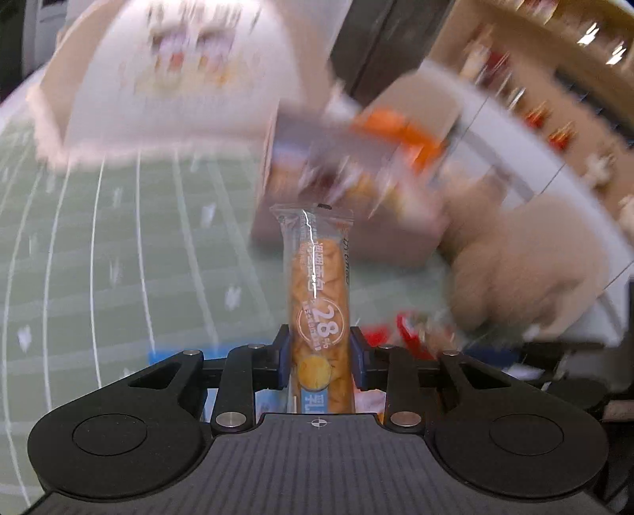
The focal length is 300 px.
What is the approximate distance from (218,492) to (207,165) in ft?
1.198

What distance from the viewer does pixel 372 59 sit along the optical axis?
1439 mm

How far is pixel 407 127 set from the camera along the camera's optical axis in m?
0.423

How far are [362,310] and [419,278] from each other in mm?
100

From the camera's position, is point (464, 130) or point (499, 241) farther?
point (464, 130)

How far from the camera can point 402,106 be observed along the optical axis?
45.62 inches

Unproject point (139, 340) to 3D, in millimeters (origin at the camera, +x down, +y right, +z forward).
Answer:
(61, -137, 193)

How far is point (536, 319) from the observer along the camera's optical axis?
0.234 meters

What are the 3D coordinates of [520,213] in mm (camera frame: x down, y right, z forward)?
(-152, 635, 765)

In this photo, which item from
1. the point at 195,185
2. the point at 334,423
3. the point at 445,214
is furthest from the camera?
the point at 445,214

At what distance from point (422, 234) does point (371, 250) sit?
0.189 ft

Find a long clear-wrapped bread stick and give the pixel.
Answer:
[319, 285]

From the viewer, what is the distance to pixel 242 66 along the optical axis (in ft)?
1.132

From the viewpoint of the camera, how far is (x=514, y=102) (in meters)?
0.982

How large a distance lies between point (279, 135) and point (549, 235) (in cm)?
81.4

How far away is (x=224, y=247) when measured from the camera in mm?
276

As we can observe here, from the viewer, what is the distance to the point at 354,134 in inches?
15.85

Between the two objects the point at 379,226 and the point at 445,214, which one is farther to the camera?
the point at 445,214
